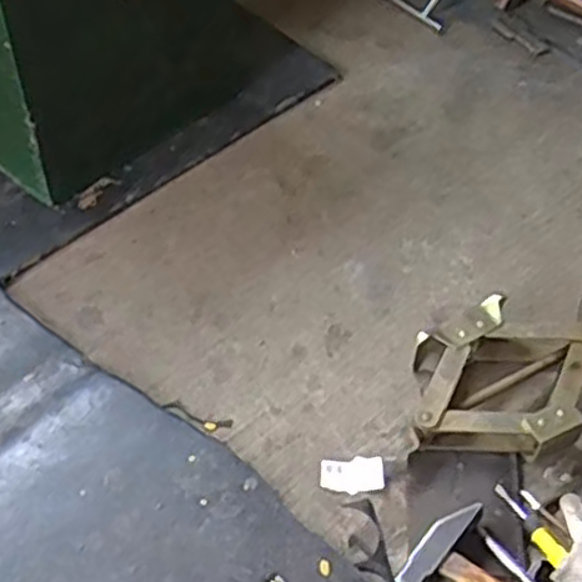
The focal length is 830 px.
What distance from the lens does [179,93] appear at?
108.0 cm

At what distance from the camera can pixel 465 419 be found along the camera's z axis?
2.745 feet

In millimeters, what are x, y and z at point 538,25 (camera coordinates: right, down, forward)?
(370, -396, 1238)

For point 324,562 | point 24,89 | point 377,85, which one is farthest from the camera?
point 377,85

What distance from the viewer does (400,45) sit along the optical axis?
1.255 meters

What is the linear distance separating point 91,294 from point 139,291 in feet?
0.182

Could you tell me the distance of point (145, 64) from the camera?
100.1 centimetres

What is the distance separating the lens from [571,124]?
116.0 cm

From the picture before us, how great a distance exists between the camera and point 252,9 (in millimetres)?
1331

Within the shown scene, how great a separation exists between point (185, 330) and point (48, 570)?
0.306 meters

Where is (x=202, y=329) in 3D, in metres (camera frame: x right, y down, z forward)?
(-0.101, 0.044, 0.949)

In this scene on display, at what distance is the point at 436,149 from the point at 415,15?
0.269 m

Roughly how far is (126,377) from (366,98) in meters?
0.556

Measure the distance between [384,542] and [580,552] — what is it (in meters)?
0.178

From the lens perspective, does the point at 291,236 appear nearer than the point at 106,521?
No

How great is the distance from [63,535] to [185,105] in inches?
22.86

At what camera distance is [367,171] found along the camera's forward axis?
44.20 inches

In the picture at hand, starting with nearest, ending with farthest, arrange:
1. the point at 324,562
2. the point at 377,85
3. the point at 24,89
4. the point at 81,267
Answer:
the point at 324,562, the point at 24,89, the point at 81,267, the point at 377,85

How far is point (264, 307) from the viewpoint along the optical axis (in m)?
0.980

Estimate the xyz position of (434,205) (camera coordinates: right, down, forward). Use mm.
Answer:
(188, -113, 1090)

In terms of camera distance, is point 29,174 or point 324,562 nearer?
point 324,562

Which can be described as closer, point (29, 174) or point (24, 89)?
point (24, 89)

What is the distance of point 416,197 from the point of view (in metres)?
1.098
